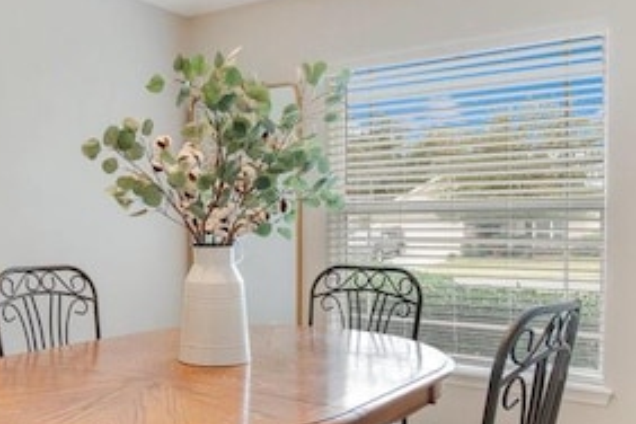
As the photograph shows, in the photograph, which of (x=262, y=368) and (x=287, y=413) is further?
(x=262, y=368)

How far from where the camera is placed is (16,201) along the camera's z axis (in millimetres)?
3210

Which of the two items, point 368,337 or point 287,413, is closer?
point 287,413

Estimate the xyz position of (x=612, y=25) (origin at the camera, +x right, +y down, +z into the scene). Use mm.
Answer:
(1184, -766, 3232)

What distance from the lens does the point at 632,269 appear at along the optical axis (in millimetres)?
3181

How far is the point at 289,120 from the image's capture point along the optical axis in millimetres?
1809

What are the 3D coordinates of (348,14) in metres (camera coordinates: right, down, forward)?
(0.13, -1.03, 3.81)

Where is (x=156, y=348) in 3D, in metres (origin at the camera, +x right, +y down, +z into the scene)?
(-0.49, 0.41, 2.06)

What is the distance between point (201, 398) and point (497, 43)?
2.50 metres

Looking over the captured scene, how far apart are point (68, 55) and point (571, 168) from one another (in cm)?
246

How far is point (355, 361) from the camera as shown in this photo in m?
1.95

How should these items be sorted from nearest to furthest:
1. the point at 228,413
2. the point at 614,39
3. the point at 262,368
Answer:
the point at 228,413 < the point at 262,368 < the point at 614,39

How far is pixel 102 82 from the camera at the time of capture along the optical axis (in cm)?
373

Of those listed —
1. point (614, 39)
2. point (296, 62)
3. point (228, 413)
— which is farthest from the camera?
point (296, 62)

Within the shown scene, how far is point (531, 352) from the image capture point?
1.46 metres

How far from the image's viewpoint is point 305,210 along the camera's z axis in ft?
13.0

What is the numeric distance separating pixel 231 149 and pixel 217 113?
0.10 metres

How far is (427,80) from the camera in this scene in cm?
364

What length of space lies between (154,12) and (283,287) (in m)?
1.79

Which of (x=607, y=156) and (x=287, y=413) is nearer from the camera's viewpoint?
(x=287, y=413)

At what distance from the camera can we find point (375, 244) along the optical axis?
3.78 metres

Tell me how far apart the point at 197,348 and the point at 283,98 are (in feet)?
7.78

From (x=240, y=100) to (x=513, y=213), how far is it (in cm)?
202
